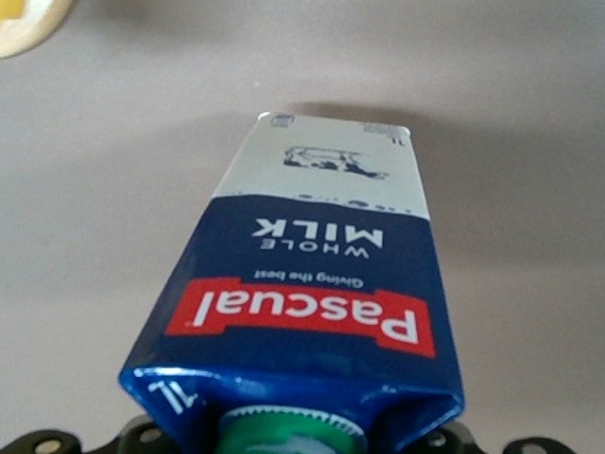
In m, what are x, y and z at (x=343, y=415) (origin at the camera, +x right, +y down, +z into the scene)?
(0.008, 0.037, 0.114)

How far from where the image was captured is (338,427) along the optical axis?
0.11 meters

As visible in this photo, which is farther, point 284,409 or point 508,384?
point 508,384

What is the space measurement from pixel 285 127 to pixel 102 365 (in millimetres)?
254

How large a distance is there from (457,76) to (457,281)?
0.13 meters

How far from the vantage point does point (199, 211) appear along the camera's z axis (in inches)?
14.02

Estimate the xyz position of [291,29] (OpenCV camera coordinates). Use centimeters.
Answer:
(-0.6, -10.9, 30.7)

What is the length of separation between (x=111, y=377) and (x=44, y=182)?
0.15m

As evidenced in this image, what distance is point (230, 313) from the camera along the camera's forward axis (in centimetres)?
12.7

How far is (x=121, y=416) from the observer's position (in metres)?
0.42

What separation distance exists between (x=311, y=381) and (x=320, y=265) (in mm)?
40

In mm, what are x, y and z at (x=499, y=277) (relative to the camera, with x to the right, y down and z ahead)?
(123, 31, 345)

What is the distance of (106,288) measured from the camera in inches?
15.20

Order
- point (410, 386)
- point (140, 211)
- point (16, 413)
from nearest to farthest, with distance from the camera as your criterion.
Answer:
point (410, 386)
point (140, 211)
point (16, 413)

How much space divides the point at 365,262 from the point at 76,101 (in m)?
0.26

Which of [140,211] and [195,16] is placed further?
[140,211]

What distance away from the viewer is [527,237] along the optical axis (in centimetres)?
33.4

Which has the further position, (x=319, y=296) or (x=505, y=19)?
(x=505, y=19)

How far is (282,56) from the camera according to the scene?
313 millimetres

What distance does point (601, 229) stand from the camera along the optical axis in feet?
1.07

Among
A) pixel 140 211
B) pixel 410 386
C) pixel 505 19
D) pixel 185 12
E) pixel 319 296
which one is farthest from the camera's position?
pixel 140 211

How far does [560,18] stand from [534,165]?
82 millimetres

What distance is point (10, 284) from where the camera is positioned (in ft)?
1.30
